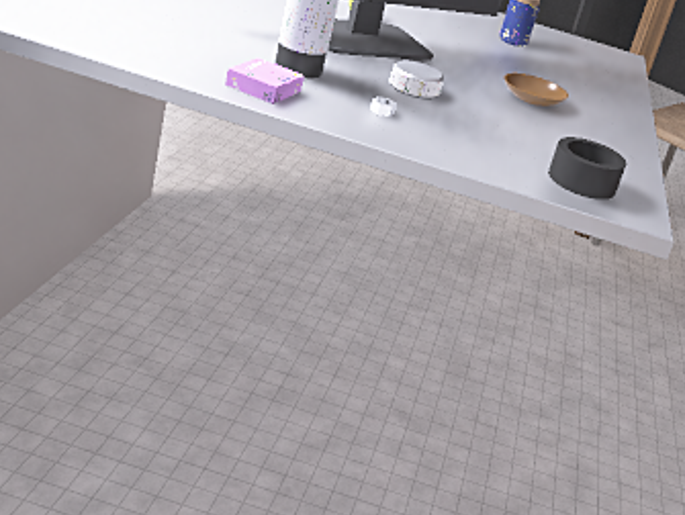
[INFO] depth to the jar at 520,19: 1.81 meters
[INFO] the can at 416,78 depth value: 1.41 meters
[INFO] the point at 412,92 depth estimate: 1.42 meters
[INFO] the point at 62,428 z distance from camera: 1.80 meters
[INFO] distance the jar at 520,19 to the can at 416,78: 0.52 meters
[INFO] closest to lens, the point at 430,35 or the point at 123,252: the point at 430,35
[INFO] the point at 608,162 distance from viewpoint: 1.27 meters
